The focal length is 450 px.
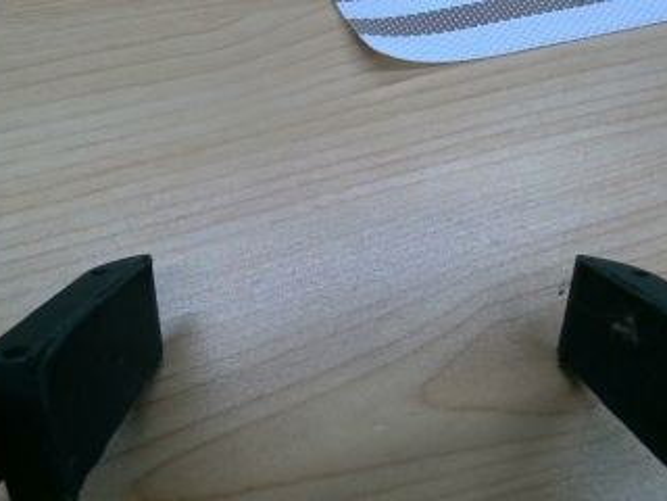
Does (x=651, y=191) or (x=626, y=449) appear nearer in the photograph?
(x=626, y=449)

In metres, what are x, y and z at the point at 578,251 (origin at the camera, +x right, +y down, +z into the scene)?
(0.061, 0.000, 0.114)

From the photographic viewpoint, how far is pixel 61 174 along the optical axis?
0.117 metres

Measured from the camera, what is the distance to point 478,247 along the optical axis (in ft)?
0.372

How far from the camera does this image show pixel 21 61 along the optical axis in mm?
135

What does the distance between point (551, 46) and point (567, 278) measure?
0.271 feet

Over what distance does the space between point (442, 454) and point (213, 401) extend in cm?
4.8

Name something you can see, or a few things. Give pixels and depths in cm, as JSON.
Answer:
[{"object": "placemat", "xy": [517, 21], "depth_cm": 15.1}]

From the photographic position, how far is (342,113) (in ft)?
0.429

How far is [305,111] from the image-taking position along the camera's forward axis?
0.130 meters

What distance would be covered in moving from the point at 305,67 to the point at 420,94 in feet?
0.118

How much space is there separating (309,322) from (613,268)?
0.197ft

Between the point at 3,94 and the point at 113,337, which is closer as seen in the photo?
the point at 113,337

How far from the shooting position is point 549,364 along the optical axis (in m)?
0.101

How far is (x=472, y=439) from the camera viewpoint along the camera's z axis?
93 mm

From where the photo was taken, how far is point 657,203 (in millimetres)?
122

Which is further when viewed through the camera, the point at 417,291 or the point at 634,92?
the point at 634,92

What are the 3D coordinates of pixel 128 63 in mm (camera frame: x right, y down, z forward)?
(-64, -58, 136)
